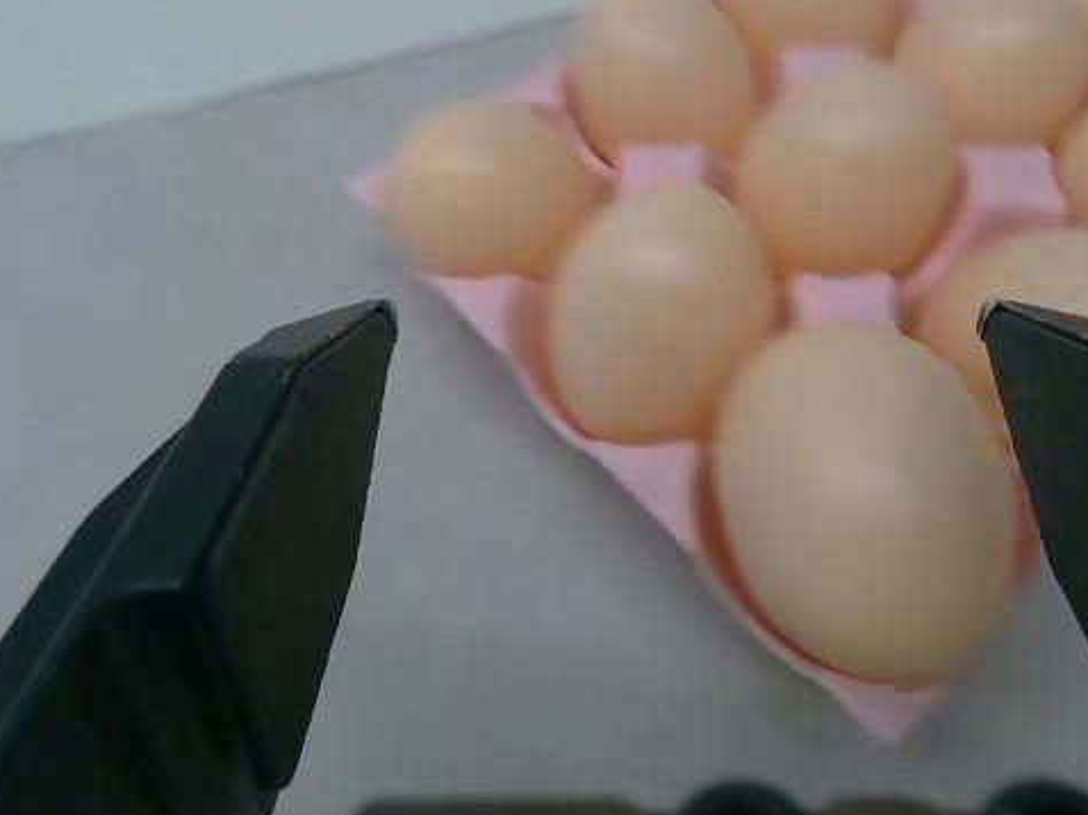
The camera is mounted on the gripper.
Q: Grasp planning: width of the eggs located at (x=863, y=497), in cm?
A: 3.9 centimeters
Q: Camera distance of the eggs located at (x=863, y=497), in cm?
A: 11.3 centimeters
